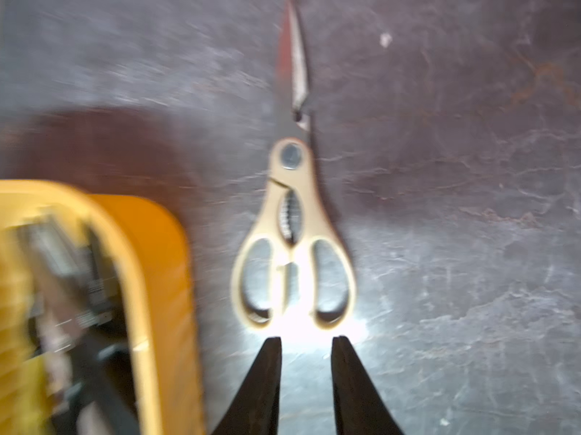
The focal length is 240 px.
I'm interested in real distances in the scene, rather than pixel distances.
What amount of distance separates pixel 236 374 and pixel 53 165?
0.653ft

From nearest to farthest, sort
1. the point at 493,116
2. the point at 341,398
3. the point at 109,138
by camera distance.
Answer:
the point at 341,398, the point at 493,116, the point at 109,138

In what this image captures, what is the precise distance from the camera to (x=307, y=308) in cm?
16.5

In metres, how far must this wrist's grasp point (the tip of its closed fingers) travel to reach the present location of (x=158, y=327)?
0.08

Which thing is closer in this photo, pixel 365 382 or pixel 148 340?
pixel 365 382

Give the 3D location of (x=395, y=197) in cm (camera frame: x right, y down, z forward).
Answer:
(7.0, -1.3, 15.8)

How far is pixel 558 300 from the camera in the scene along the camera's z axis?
151 millimetres

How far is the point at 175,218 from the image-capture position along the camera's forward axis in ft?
0.59

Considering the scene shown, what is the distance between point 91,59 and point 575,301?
1.176 ft

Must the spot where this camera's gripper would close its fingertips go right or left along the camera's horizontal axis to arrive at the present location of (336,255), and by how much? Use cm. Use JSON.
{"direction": "right", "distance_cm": 2.7}

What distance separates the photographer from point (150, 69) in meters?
0.17

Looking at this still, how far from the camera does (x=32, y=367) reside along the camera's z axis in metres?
0.19

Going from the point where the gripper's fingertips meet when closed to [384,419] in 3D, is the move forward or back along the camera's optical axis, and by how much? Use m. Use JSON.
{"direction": "back", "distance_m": 0.038}

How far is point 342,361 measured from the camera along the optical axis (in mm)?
78

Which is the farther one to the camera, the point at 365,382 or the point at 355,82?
the point at 355,82

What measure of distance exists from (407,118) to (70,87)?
0.765 feet

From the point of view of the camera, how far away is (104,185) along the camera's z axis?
0.609 ft

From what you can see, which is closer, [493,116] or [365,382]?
[365,382]

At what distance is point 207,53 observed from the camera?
16.4 centimetres

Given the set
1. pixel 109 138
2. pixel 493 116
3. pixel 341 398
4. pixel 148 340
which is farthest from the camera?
pixel 109 138

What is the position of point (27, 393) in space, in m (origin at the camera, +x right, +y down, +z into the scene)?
(-0.193, 0.121, 0.191)

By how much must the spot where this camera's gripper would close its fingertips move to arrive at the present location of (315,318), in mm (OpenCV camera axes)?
(12, 16, 73)

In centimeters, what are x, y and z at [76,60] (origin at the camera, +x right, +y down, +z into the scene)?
(-14.9, -10.2, 17.7)

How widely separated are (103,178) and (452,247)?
249mm

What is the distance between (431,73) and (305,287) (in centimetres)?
15.0

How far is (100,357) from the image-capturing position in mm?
160

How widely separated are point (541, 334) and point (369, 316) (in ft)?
0.37
